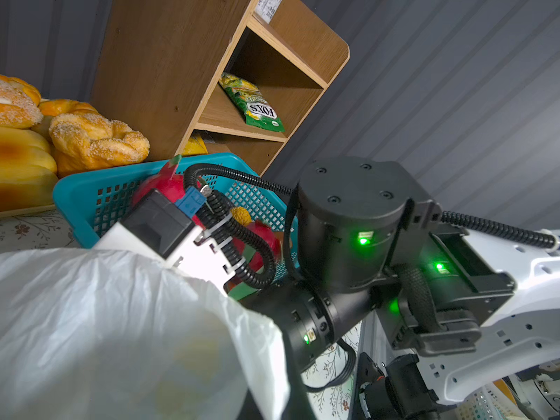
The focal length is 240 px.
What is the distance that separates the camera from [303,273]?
16.0cm

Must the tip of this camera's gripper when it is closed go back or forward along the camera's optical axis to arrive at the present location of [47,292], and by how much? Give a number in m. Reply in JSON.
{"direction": "back", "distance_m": 0.022}

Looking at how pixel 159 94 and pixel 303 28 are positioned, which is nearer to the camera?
pixel 159 94

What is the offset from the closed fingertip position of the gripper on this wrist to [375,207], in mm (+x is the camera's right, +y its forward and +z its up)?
(50, 23, 52)

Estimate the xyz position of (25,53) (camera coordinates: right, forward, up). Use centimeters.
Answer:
(-39.6, 35.5, 22.7)

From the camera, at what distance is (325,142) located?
666mm

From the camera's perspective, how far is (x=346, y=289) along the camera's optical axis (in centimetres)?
14.4

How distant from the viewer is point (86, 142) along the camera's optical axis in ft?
1.00

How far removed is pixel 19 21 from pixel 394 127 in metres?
0.71

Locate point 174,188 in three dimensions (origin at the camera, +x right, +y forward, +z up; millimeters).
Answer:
(-135, 298, 25)

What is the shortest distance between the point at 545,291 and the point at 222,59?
1.252 feet

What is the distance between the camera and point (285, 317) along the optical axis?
0.15 m

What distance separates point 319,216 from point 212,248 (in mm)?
77

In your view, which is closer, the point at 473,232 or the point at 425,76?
the point at 473,232

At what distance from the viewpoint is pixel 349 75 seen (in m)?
0.60

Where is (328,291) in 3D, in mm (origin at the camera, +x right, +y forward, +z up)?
(31, 152, -49)

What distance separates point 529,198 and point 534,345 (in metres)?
0.38

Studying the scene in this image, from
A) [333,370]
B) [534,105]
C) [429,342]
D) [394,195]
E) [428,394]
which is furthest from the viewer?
[534,105]

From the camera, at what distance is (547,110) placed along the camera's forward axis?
48.1 cm

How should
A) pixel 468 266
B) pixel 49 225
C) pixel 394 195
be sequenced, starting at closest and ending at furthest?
pixel 394 195 → pixel 468 266 → pixel 49 225

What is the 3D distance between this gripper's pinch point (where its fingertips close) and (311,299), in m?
0.07

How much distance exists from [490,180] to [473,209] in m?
0.07

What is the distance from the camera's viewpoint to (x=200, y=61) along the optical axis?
1.051ft

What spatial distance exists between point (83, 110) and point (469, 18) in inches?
29.96

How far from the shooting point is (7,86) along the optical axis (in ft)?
0.95

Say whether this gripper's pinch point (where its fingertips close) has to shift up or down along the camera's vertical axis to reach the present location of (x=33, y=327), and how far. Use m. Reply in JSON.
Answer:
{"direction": "up", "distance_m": 0.019}

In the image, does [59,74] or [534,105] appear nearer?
[59,74]
